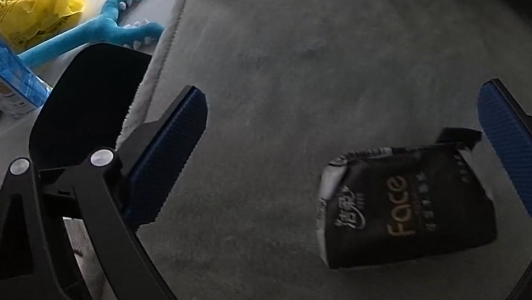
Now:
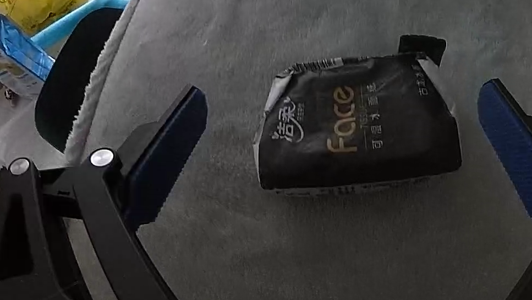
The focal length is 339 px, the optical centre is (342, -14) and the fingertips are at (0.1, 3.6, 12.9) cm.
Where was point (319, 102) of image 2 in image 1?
[375, 190]
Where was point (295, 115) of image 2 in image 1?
[355, 204]
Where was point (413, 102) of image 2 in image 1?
[458, 189]
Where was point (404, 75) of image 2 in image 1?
[448, 164]
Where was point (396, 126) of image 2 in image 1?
[445, 211]
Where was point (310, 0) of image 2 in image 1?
[348, 83]
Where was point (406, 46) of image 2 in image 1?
[448, 137]
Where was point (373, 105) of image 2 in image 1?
[424, 193]
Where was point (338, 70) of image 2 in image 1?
[389, 160]
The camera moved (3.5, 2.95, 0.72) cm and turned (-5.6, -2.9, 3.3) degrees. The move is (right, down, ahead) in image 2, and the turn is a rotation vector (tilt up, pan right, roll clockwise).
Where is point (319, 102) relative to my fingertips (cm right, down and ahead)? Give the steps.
Same point in image 1: (375, 190)
Lens distortion: too large to triangulate
Depth ~ 12.0 cm
Right of the camera = (x - centre x) * depth / focal length = (319 - 342) * 12.0 / 339 = -0.8 cm
Down from the camera = (y - centre y) * depth / focal length = (102 - (-14)) * 12.0 / 339 = 4.1 cm
From the fingertips = (right, down, depth) - fingertips = (-0.8, 4.1, 12.0) - (0.1, 3.6, 12.9) = (-0.9, 0.5, -0.9) cm
Between the fingers? yes
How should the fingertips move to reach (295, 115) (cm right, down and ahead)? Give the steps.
Same point in image 1: (355, 204)
Lens distortion: too large to triangulate
Depth ~ 11.7 cm
Right of the camera ~ -1.7 cm
Down from the camera ~ 4.7 cm
From the fingertips = (right, down, depth) - fingertips = (-1.7, 4.7, 11.7) - (0.1, 3.6, 12.9) = (-1.8, 1.1, -1.2) cm
Between the fingers? yes
